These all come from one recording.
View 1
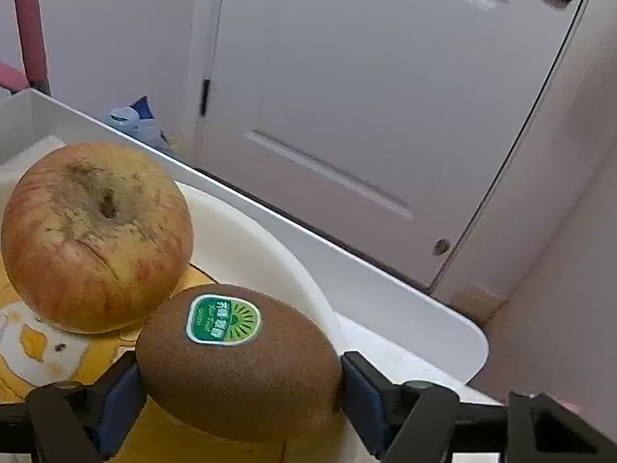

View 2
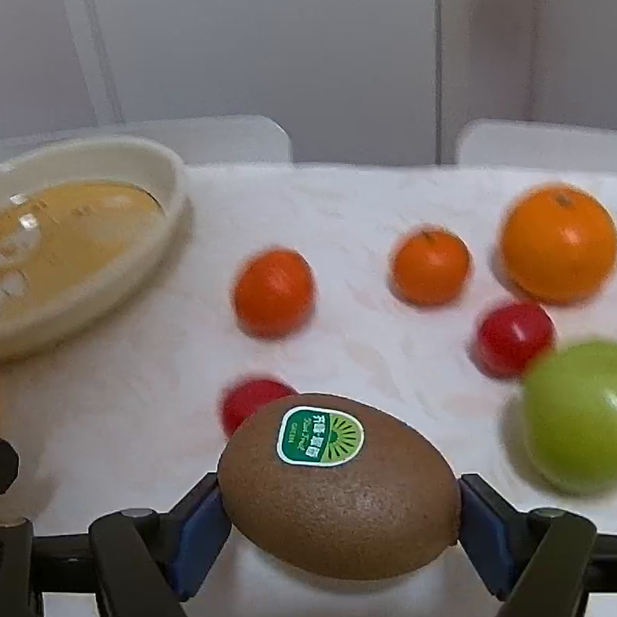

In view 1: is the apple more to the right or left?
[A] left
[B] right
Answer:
A
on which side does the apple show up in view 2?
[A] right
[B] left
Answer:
A
